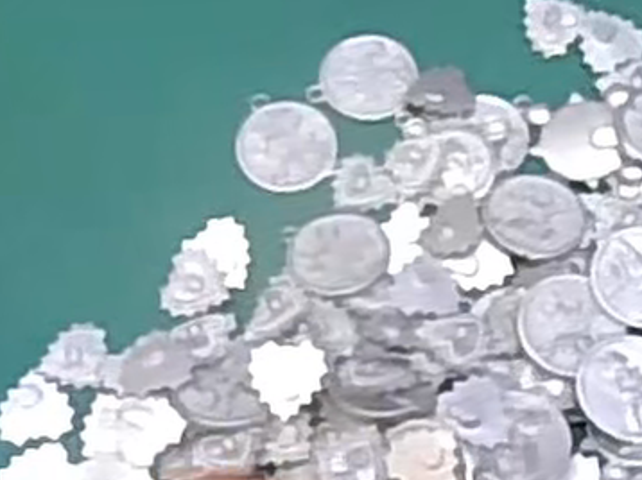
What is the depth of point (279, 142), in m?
0.402
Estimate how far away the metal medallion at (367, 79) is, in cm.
41.3
